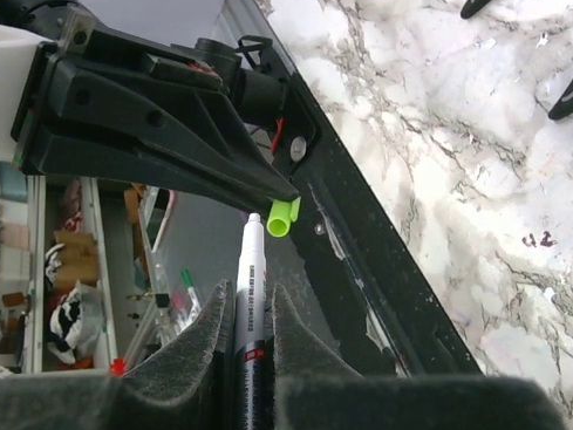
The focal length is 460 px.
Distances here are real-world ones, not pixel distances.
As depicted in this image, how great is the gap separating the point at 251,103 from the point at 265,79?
1.43 inches

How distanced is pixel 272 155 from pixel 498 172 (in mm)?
309

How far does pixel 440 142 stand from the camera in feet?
1.217

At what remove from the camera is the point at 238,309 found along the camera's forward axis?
0.127 meters

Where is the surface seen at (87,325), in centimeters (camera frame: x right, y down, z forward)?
(-91.5, 50.6, 206.6)

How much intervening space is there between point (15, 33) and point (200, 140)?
0.286ft

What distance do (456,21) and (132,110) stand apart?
0.281 m

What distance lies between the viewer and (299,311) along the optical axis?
507 mm

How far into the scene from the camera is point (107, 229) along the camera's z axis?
2.657 m

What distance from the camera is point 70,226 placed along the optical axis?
8.753 ft

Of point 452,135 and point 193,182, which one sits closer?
point 193,182

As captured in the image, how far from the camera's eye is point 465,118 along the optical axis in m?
0.353

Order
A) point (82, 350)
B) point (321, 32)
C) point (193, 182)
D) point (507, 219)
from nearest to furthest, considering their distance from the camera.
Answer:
point (193, 182) → point (507, 219) → point (321, 32) → point (82, 350)

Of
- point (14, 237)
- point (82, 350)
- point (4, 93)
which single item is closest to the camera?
point (4, 93)

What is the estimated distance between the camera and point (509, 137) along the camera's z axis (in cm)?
32.2

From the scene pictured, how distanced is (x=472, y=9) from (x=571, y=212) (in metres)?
0.170

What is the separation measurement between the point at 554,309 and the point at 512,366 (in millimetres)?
48

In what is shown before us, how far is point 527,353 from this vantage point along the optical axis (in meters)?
0.295

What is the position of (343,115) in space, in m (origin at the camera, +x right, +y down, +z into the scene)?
(0.059, -0.102, 0.476)

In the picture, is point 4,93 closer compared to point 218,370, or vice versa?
point 218,370

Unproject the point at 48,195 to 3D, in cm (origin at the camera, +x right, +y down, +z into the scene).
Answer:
(-143.9, -12.0, 273.8)

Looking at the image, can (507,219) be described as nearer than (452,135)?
Yes

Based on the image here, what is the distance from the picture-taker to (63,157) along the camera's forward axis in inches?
7.96
